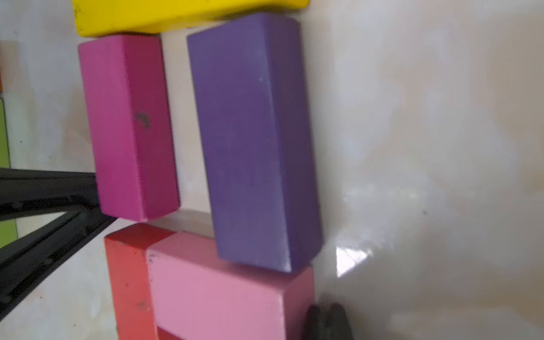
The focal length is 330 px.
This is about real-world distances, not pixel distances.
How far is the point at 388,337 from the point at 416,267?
23 millimetres

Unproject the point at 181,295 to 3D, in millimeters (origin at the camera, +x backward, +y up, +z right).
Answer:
(-119, -38, -28)

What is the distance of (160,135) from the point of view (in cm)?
12.9

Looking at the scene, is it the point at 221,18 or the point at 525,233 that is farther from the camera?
the point at 221,18

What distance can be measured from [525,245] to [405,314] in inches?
1.41

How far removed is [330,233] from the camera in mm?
97

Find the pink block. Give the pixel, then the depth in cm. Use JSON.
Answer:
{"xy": [223, 306], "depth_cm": 10.7}

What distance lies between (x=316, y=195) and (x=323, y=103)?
2.4 cm

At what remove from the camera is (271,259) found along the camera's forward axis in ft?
0.30

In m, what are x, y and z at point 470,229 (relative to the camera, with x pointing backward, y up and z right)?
(-0.072, -0.013, 0.046)

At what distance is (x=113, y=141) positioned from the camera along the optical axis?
12.9cm

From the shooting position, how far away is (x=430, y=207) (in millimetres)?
77

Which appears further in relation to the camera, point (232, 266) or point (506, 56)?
point (232, 266)

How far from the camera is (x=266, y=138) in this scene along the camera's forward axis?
85mm

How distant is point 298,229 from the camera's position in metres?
0.09

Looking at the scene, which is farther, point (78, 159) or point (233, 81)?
point (78, 159)

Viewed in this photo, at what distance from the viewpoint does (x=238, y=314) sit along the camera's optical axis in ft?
0.34
